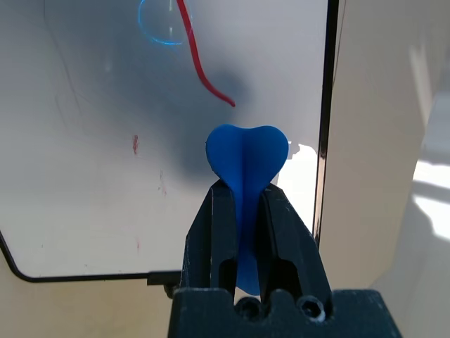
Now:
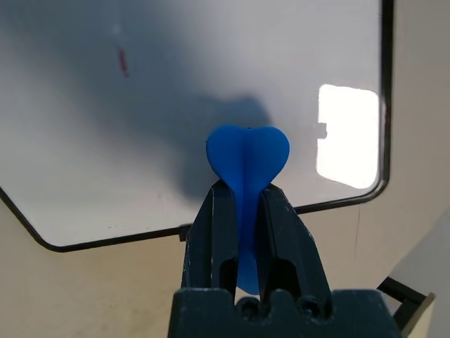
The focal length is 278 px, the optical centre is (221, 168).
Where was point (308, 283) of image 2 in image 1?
on the gripper
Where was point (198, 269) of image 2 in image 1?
on the gripper
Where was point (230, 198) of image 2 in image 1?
on the gripper
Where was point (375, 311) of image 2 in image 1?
on the gripper
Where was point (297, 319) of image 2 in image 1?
on the gripper
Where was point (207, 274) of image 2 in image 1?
on the gripper
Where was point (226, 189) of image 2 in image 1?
on the gripper
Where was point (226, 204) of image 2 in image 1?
on the gripper
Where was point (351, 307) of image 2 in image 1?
on the gripper
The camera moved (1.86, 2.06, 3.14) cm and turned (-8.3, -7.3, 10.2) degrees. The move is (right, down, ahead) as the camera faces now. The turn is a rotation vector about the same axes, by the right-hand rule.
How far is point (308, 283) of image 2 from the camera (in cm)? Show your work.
Same point in image 1: it moves with the camera, so can't triangulate
Depth ≈ 7.1 cm
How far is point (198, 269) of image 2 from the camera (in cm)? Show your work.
Same point in image 1: it moves with the camera, so can't triangulate
Depth ≈ 7.4 cm
